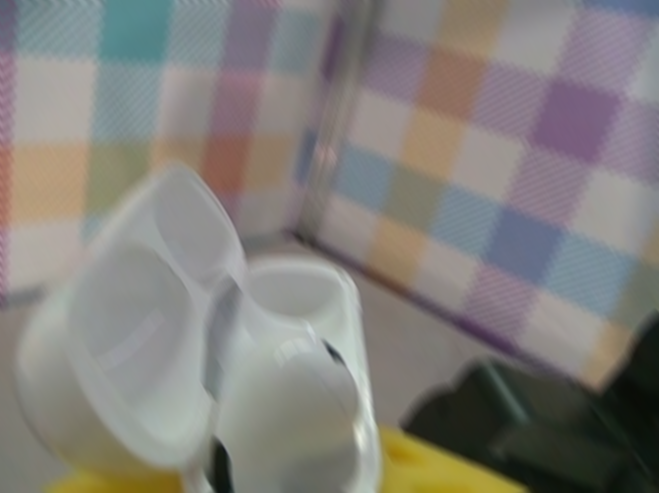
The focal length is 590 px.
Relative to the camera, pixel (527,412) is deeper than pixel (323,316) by 0.11 m.
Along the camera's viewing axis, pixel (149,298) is 0.07 m out.
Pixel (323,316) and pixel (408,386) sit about 0.59 m from each other.
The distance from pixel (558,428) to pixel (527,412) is 0.01 m.
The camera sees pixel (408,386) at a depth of 0.66 m.
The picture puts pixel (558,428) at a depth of 0.20 m.
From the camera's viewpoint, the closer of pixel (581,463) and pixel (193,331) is pixel (193,331).
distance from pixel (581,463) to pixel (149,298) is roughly 0.19 m
